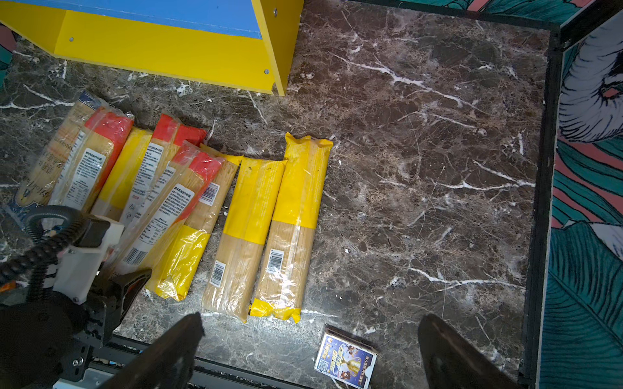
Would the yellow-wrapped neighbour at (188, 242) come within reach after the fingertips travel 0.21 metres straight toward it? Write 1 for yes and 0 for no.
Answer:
0
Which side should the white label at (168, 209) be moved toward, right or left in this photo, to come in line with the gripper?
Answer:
right
